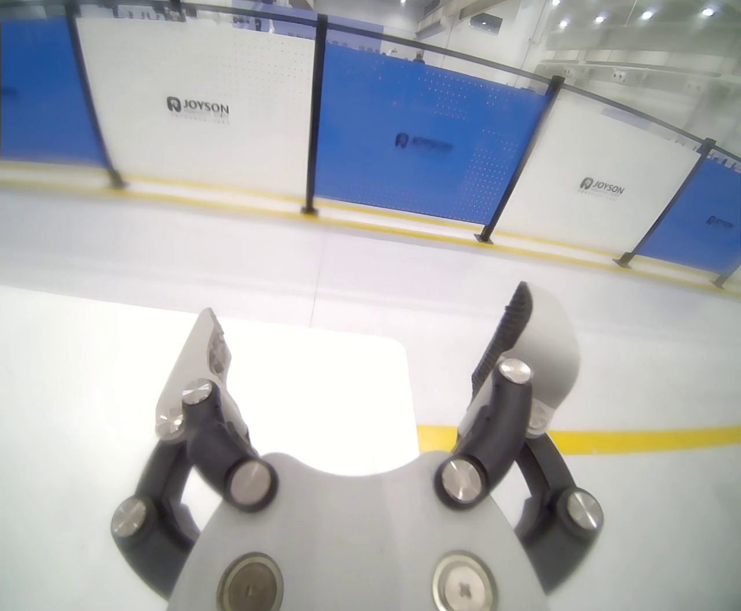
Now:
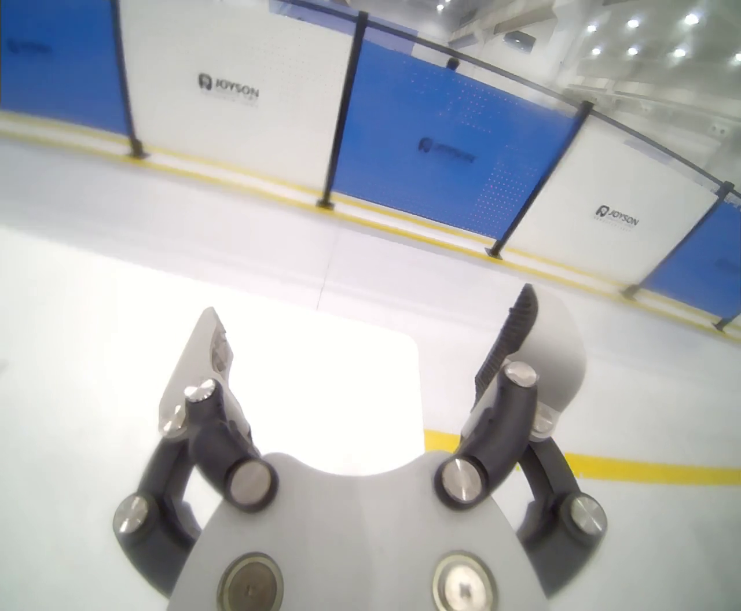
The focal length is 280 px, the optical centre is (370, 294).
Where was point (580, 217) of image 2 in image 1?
[566, 192]
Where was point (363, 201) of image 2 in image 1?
[347, 203]
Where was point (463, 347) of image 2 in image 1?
[463, 337]
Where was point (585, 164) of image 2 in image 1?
[564, 139]
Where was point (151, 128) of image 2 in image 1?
[127, 157]
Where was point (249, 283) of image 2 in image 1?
[241, 300]
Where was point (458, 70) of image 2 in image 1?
[427, 62]
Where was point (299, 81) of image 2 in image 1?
[267, 92]
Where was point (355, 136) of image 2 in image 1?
[330, 140]
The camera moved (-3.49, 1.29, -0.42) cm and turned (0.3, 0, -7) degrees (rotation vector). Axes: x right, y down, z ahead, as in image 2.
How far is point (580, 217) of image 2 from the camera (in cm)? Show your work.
Same point in image 1: (566, 192)
Lens distortion: small
With the camera's turn undone = (566, 192) rotated by (-0.3, 0, 7) degrees = (577, 218)
Shift in x = 577 - 580 = -3 px, too small to triangulate
Estimated depth ≈ 210.0 cm
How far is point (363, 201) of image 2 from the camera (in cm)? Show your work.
Same point in image 1: (347, 203)
Lens distortion: small
With the camera's turn undone = (347, 203) rotated by (-0.3, 0, 7) degrees = (358, 202)
Shift in x = 358 - 363 = -5 px, too small to triangulate
Estimated depth ≈ 213.1 cm
